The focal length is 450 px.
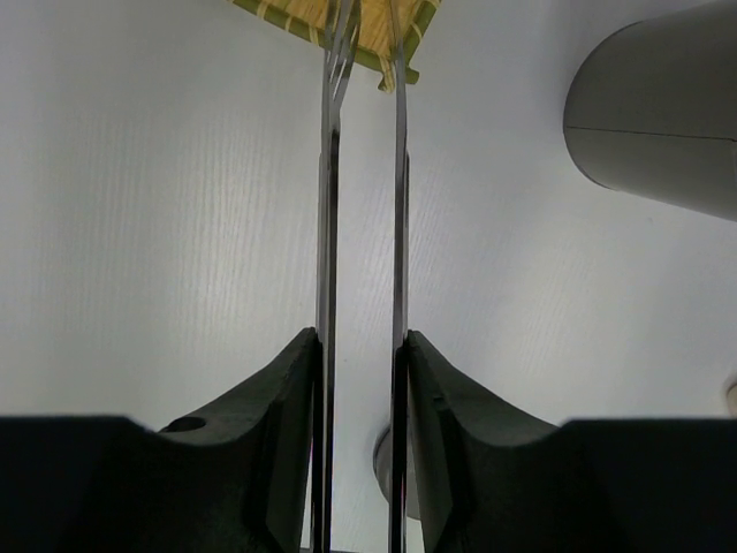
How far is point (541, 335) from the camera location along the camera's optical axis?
34.6 centimetres

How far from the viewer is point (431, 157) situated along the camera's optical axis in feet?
0.95

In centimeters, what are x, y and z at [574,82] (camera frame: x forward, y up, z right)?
(28.3, 12.6, 13.0)

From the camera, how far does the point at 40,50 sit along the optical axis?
250mm

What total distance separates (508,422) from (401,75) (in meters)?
0.22

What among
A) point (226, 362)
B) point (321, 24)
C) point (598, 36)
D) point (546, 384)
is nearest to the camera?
point (321, 24)

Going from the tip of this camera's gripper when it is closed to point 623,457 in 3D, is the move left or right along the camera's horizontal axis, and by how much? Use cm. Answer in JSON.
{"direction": "right", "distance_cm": 2.1}

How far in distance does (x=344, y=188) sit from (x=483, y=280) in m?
0.12

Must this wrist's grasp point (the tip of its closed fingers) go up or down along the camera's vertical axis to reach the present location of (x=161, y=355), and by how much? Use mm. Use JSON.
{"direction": "down", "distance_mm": 35}

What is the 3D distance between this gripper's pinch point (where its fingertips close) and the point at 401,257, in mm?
169

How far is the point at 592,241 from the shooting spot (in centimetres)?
32.2

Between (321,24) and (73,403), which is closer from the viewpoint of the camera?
(321,24)

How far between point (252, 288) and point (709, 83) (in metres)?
0.27

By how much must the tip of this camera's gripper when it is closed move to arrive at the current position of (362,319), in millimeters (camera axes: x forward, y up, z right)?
(178, -9, -4)

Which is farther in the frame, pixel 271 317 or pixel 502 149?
pixel 271 317

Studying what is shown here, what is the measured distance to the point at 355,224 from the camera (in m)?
0.30

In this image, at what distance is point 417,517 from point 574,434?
1.273ft

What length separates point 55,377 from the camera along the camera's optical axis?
323 mm

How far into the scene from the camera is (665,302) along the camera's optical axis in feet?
1.14

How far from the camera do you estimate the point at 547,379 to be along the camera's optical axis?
36.2cm

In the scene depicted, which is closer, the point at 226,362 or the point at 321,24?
the point at 321,24

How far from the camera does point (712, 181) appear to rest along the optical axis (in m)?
0.18

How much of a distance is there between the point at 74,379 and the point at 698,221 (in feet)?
1.54

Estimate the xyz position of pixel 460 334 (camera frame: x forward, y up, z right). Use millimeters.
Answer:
(339, -41, 68)

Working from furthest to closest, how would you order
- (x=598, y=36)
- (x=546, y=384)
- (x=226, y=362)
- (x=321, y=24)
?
(x=546, y=384) → (x=226, y=362) → (x=598, y=36) → (x=321, y=24)

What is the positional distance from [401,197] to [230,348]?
163 millimetres

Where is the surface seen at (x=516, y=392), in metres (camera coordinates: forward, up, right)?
(0.362, -0.090, 0.118)
